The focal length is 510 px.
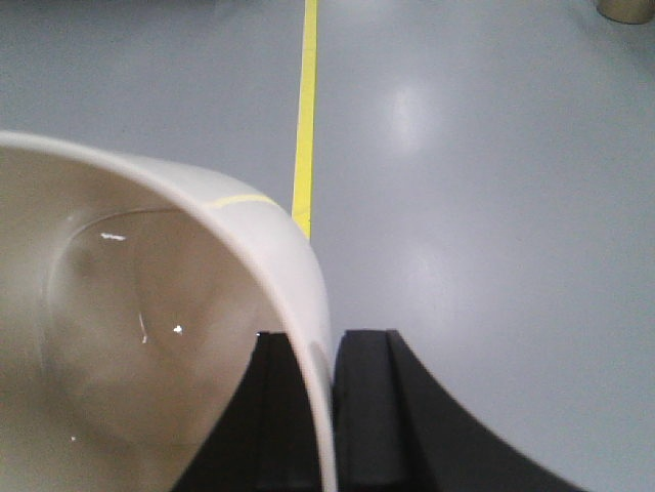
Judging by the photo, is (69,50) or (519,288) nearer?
(519,288)

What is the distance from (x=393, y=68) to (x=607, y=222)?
95.9cm

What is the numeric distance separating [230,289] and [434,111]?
1.680 metres

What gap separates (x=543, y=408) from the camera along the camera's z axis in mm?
1109

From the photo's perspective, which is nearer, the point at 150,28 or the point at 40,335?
the point at 40,335

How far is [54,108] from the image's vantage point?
1.828m

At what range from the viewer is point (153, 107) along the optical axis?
5.954 feet

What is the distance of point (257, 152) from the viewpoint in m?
1.654

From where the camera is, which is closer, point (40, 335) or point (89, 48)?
point (40, 335)

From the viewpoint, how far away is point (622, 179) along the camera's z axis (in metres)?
1.518

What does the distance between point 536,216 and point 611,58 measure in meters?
0.892

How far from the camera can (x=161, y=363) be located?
19.4 centimetres

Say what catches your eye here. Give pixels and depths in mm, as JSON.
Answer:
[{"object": "white bin", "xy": [153, 337], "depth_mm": 195}, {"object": "floor", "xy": [492, 206], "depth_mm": 1471}]

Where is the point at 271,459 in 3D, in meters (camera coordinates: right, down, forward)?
(-0.009, 0.037, 0.081)

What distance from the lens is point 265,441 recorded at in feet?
0.275

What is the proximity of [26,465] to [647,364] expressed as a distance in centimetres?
130.6

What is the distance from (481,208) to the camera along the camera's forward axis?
57.72 inches

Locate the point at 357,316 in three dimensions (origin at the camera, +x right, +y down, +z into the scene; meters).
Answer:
(0.077, 0.216, 1.256)
